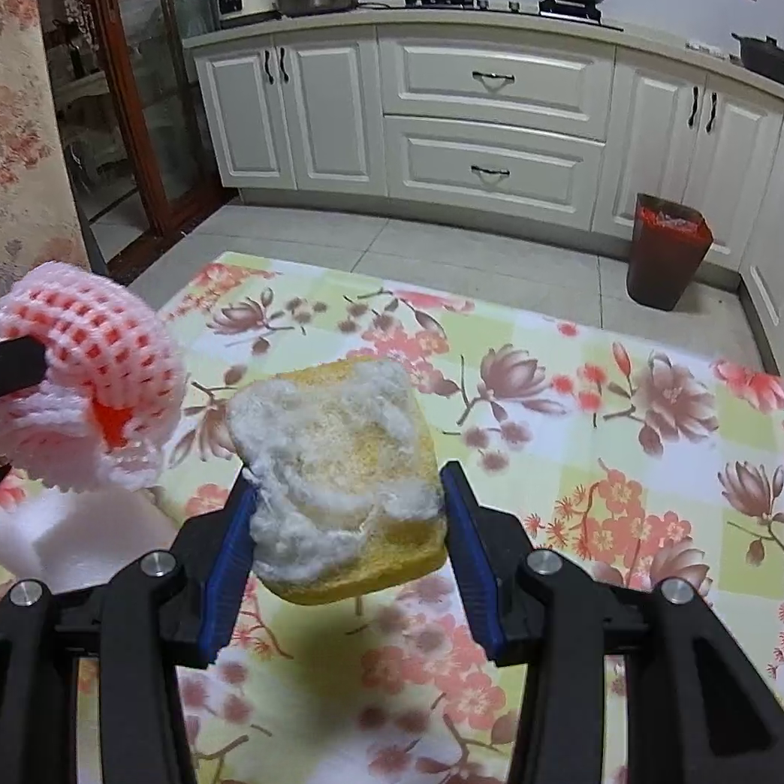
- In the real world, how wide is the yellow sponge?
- Best guess: 4.6 cm.
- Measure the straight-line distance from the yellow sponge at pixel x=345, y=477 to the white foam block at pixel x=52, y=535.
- About 17.6 cm.
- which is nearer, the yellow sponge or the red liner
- The yellow sponge is closest.
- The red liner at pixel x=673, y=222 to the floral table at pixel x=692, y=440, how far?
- Roughly 118.6 cm in a straight line.
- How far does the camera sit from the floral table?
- 24.3 cm.
